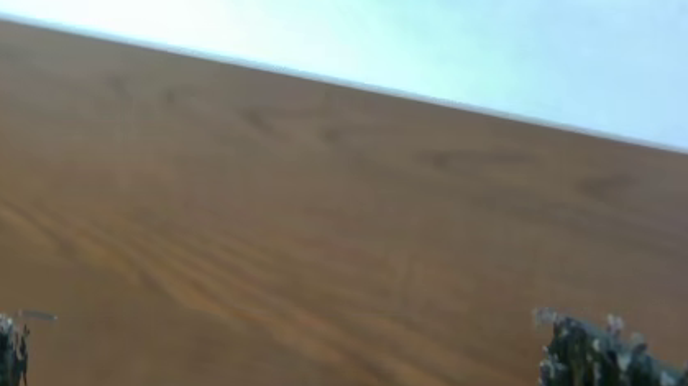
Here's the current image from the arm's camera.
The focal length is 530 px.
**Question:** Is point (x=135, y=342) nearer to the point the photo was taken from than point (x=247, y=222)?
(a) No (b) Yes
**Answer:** b

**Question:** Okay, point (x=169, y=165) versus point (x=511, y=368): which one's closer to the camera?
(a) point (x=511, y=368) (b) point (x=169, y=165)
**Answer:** a

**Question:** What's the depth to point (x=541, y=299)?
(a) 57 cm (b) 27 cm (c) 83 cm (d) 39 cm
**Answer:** d

